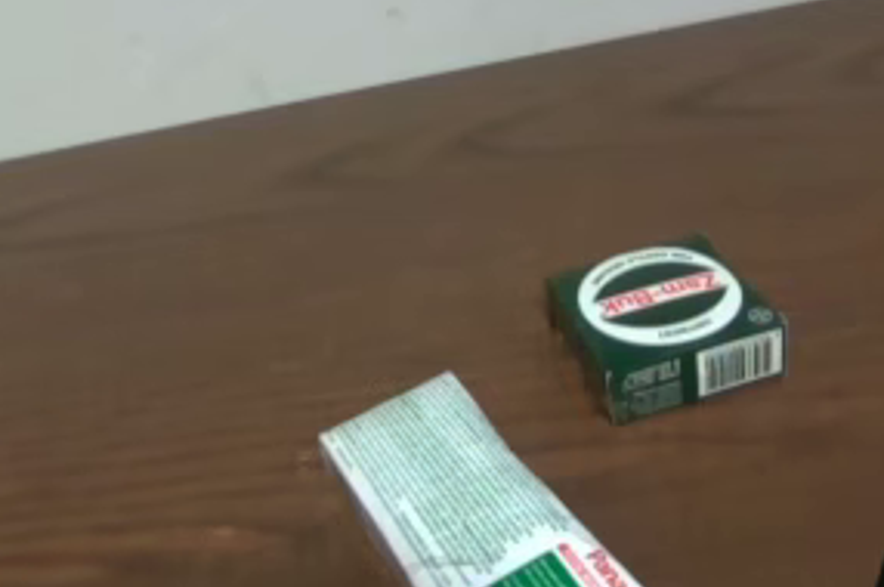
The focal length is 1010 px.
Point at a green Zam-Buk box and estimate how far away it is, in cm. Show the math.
Pixel: (675, 332)
Edges: (580, 351), (761, 296)
Apparent span = √((761 − 580)² + (351 − 296)²) = 189 px
Real span ≈ 6.4 cm
Depth = focal length × real span / apparent span = 1010 × 6.4 / 189 = 34.2 cm
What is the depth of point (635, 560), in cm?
29.1
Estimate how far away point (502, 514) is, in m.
0.275
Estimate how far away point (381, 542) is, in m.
0.282
